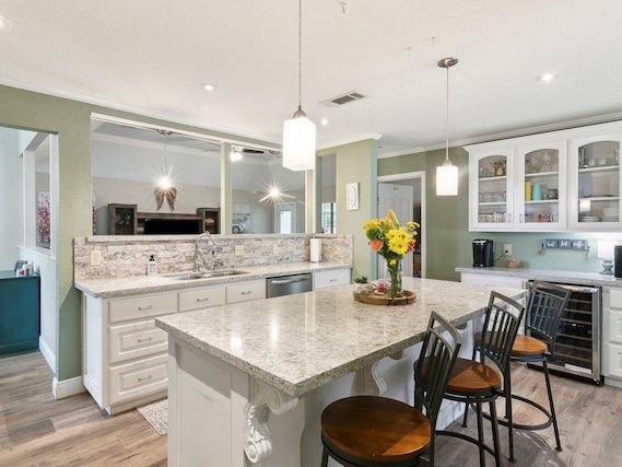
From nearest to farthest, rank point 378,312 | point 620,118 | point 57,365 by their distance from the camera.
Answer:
point 378,312
point 57,365
point 620,118

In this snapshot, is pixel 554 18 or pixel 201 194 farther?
pixel 201 194

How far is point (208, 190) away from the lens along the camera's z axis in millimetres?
6865

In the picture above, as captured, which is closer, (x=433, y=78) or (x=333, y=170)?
(x=433, y=78)

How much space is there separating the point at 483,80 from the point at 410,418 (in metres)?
2.46

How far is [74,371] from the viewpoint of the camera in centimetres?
284

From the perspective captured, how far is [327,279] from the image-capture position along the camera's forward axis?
403cm

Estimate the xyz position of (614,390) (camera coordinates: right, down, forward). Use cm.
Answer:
(254, 132, 307)

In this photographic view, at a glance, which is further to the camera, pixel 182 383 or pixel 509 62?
pixel 509 62

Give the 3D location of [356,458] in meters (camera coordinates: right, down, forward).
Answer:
(0.14, 0.70, 1.11)

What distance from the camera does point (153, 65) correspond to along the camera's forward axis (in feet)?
7.85

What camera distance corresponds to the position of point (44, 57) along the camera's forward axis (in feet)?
7.42

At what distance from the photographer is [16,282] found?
3651 mm

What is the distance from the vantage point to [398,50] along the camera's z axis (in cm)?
224

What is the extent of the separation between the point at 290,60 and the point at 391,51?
25.7 inches

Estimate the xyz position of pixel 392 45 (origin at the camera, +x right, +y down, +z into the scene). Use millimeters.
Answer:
(494, -1138, 2172)

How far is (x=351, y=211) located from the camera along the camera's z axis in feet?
14.2

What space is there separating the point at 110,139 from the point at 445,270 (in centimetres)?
531

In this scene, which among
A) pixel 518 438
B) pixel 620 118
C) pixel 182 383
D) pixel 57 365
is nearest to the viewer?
pixel 182 383

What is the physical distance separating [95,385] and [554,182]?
14.9 ft

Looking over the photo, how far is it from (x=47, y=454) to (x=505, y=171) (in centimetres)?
463

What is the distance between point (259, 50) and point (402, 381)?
2.13 m

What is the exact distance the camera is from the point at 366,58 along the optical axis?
2333mm
